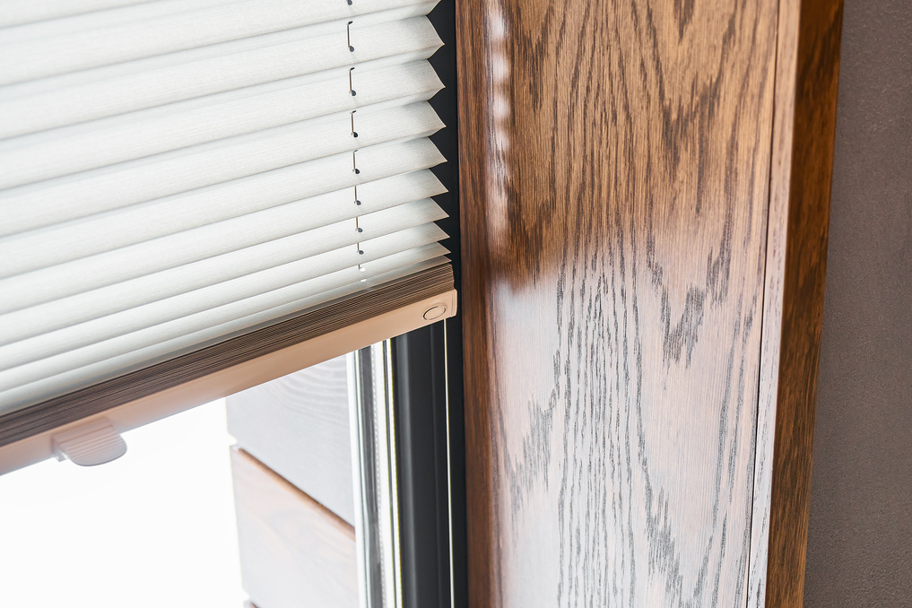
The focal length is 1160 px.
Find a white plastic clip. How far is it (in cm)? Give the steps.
Position in the image: (90, 444)
Edge pixels: (52, 447), (125, 442)
Size in the image = sqrt((125 - 52)^2 + (447 - 442)^2) = 73 px
Real size: about 3.8 cm
Depth = focal length * real size / size in the image = 1160 * 3.8 / 73 = 60.4 cm
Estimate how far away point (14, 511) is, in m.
0.670
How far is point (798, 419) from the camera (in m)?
0.618
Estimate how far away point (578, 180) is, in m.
0.667
